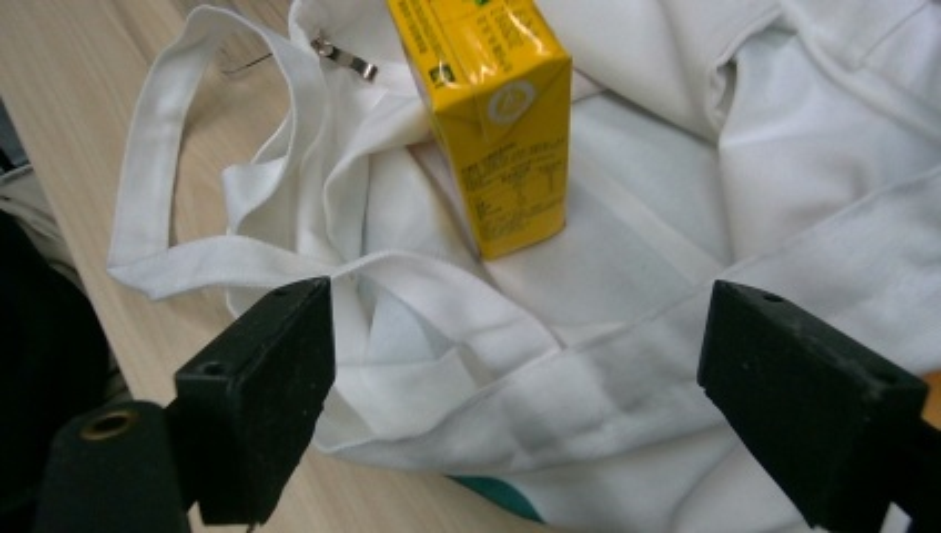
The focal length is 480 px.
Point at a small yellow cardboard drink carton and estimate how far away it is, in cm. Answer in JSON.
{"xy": [489, 58], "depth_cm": 13.3}
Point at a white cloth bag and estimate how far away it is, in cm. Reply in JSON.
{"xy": [755, 169], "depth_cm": 19.1}
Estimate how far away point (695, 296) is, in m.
0.135
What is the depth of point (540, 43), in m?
0.132
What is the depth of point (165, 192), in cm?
25.5
